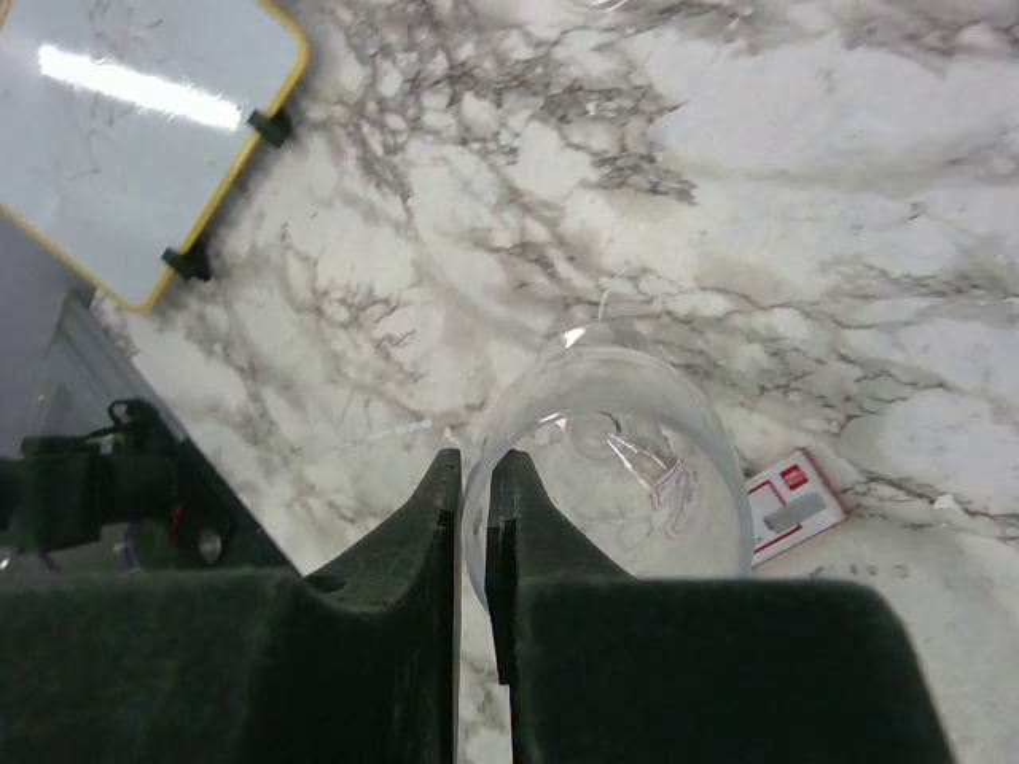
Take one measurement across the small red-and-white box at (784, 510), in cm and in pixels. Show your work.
Actual size ≈ 3.6 cm
Edge pixels: (764, 471), (801, 542)
Size in the image = √((801 − 764)² + (542 − 471)²) = 80 px
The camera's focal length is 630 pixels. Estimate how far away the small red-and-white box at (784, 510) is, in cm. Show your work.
Depth = focal length × actual size / size in the image = 630 × 3.6 / 80 = 28.4 cm
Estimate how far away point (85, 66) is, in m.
0.49
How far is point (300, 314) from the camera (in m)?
0.50
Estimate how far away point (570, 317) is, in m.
0.38
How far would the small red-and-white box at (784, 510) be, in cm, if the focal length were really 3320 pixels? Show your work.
Depth = focal length × actual size / size in the image = 3320 × 3.6 / 80 = 149.4 cm
